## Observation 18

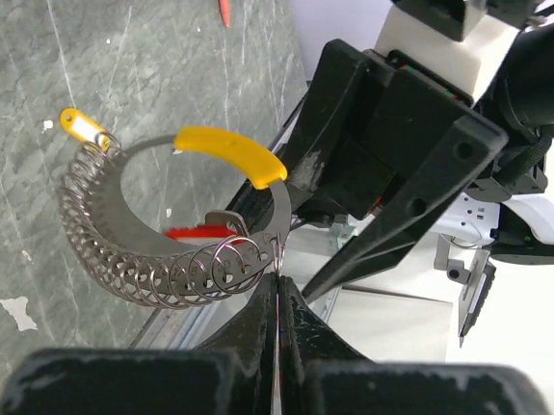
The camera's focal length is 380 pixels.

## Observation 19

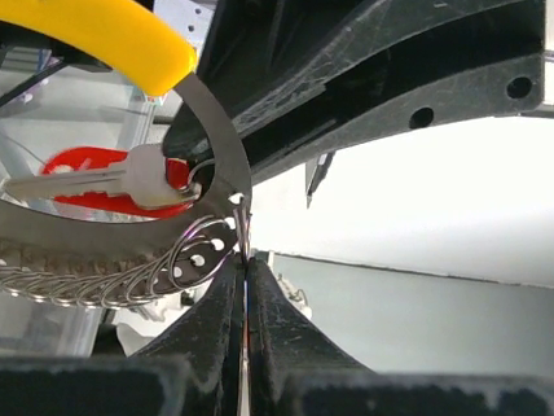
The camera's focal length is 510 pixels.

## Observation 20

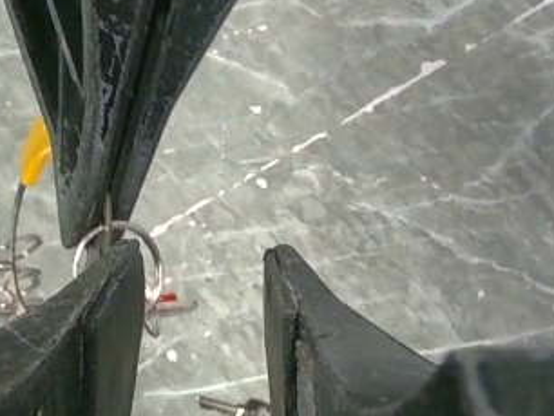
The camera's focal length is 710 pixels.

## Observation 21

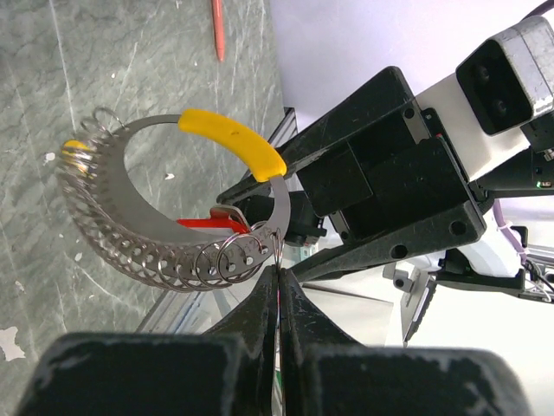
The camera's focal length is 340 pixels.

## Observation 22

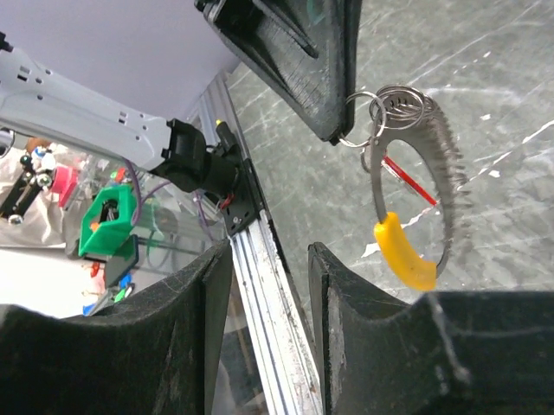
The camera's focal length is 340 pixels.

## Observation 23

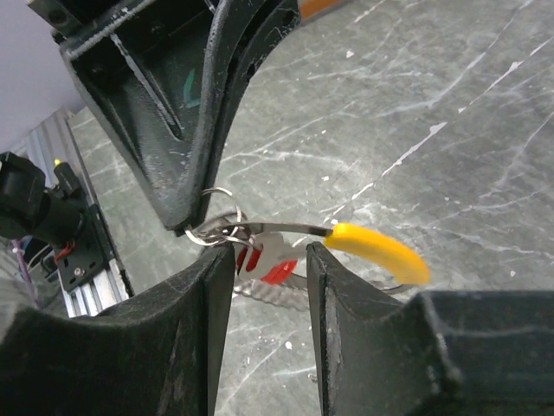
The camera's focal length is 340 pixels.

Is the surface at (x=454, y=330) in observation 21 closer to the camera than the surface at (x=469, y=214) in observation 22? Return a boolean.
false

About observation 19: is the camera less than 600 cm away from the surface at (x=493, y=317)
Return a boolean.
true

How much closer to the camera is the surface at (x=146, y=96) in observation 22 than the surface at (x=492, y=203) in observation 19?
96.9 cm

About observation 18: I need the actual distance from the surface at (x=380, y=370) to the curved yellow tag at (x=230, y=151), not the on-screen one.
17.5 cm

